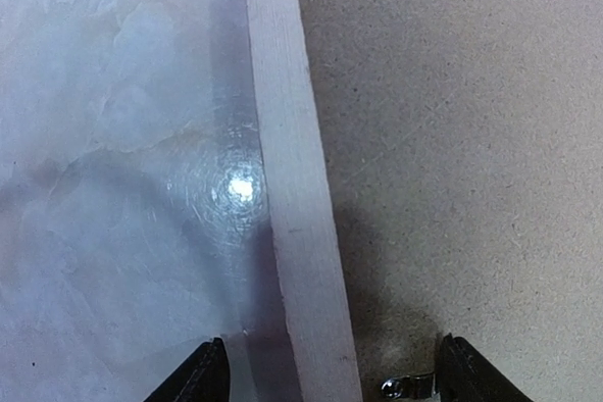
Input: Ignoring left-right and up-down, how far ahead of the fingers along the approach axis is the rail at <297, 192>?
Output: ~1.6 cm
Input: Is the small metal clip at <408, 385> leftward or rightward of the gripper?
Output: Right
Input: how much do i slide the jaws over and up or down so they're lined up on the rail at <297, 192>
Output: Left by 0.9 cm, up by 4.6 cm
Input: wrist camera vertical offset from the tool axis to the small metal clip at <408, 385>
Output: Down by 1.0 cm
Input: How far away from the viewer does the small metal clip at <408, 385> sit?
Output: ~9.5 cm
